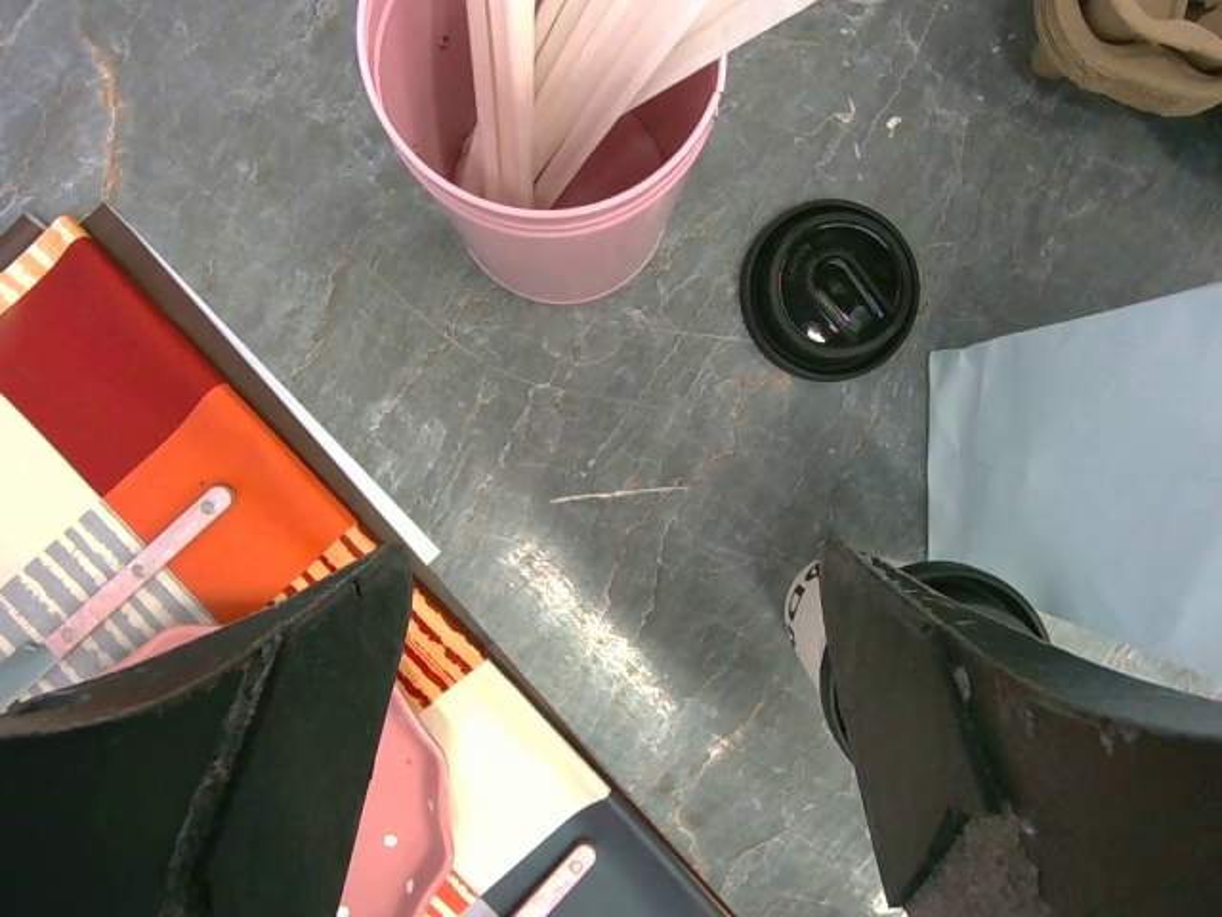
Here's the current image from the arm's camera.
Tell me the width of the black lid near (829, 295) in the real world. 0.085 metres
